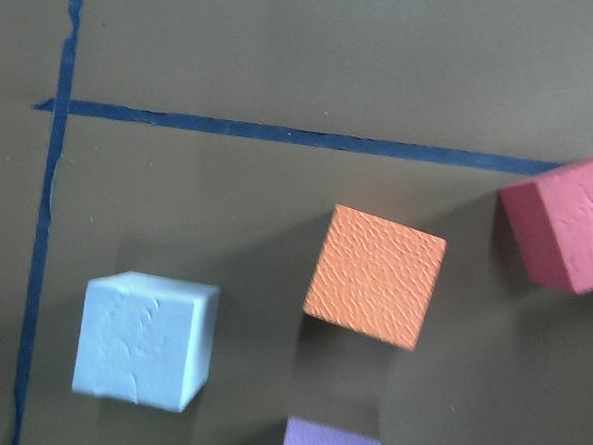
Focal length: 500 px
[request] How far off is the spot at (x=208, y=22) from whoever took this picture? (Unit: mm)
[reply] 327 millimeters
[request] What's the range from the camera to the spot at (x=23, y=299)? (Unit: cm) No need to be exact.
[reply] 34 centimeters
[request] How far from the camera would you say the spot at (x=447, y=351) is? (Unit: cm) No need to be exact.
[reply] 31 centimeters
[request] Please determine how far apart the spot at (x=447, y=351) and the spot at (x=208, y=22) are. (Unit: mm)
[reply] 262 millimeters
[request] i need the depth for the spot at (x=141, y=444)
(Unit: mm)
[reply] 328 millimeters
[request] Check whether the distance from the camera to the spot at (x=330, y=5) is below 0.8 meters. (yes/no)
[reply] Yes
